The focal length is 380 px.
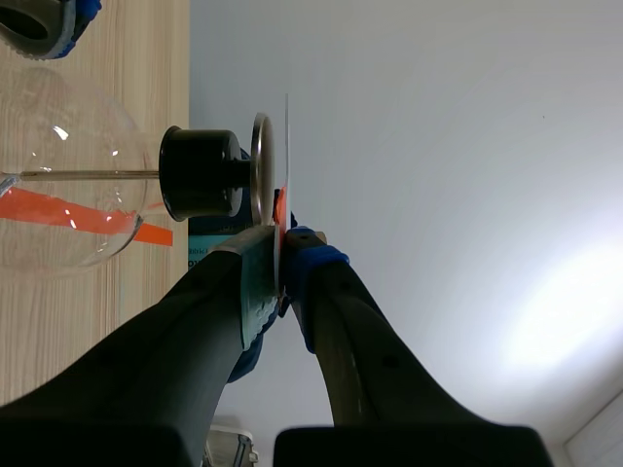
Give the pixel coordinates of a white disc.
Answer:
(286,146)

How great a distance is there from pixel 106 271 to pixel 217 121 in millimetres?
721

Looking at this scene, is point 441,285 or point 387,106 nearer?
point 387,106

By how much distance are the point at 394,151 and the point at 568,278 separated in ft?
2.711

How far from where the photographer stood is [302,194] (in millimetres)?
1104

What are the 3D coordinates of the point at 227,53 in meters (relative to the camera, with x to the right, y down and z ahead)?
(-0.207, -0.406, 0.866)

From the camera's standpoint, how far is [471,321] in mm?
1474

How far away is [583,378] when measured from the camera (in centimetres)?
174.0

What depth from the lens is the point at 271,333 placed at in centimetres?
152.3

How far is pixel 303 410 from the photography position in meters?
1.923

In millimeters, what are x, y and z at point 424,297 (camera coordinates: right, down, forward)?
(391, 241, 1388)

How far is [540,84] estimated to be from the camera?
911mm

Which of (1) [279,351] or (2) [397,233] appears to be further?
(1) [279,351]

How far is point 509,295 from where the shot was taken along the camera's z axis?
1378mm

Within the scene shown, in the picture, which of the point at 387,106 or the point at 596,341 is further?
the point at 596,341

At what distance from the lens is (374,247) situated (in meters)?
1.237

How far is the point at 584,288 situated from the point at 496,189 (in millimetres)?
607

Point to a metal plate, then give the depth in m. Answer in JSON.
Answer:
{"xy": [261, 170], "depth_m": 0.140}

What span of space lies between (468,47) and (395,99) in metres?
0.196

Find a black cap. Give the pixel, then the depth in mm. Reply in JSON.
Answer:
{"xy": [200, 186], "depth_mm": 147}
